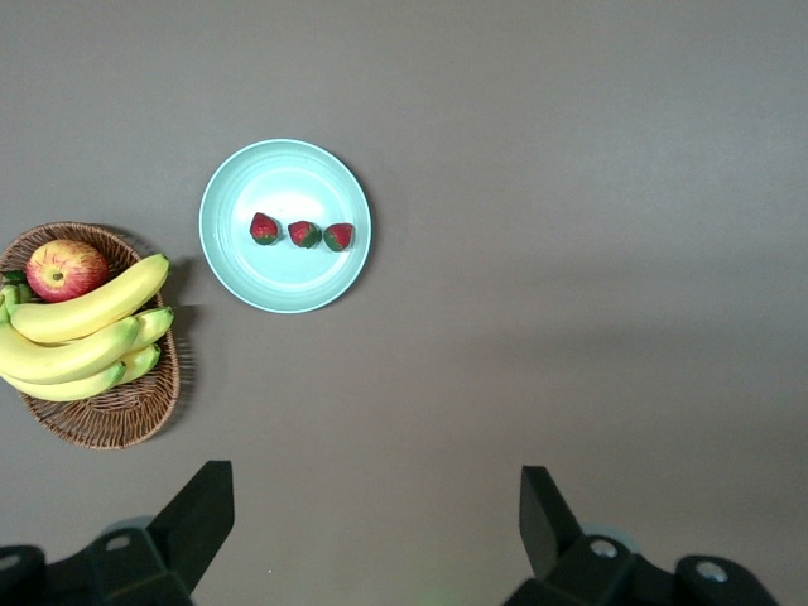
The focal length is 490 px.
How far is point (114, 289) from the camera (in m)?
0.529
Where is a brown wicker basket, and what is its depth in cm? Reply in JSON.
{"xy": [121, 417], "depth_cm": 61.8}
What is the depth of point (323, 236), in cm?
57.9
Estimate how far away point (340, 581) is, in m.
0.668
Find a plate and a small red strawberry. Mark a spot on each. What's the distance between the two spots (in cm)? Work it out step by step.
Plate: pixel (287, 179), depth ≈ 56.9 cm
Small red strawberry: pixel (304, 232), depth ≈ 55.4 cm
Difference in the image plane ≈ 6.9 cm
Depth difference = 56.9 - 55.4 = 1.5 cm
Total distance = √(difference in the image plane² + depth difference²) = √(6.9² + 1.5²) = 7.1 cm
